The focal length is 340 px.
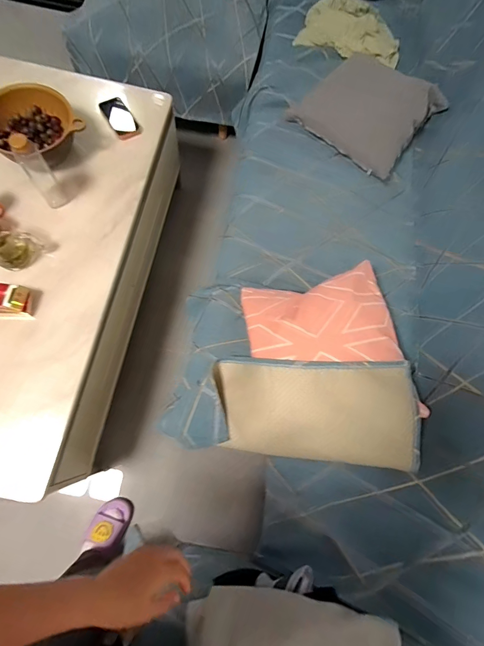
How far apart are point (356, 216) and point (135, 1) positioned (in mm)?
1231

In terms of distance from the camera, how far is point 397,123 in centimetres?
103.3

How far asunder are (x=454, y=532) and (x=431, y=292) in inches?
22.28

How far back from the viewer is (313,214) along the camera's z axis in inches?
41.57

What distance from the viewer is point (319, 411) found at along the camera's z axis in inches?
30.06

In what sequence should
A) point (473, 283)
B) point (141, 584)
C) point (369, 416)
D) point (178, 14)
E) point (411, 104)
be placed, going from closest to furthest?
point (141, 584) → point (369, 416) → point (473, 283) → point (411, 104) → point (178, 14)

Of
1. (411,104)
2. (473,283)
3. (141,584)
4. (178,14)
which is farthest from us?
(178,14)

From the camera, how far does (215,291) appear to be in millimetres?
992

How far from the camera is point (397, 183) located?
42.33 inches

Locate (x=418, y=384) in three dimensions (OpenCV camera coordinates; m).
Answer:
(0.458, 0.159, 0.893)

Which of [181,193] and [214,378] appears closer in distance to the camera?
[214,378]

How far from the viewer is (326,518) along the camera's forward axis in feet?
2.62

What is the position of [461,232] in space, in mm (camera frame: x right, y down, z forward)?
(580, -240, 911)

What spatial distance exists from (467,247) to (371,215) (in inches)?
10.93

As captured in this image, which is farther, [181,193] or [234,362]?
[181,193]

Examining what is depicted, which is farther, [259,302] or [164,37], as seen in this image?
[164,37]

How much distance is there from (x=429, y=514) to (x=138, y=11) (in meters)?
1.91

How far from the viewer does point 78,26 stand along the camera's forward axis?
4.424ft

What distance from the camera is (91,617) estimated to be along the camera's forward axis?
378mm

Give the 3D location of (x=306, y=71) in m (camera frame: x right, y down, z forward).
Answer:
(0.232, -0.895, 1.227)

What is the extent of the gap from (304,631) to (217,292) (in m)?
0.75

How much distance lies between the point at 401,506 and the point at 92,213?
3.590 ft

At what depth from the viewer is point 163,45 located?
4.328 feet
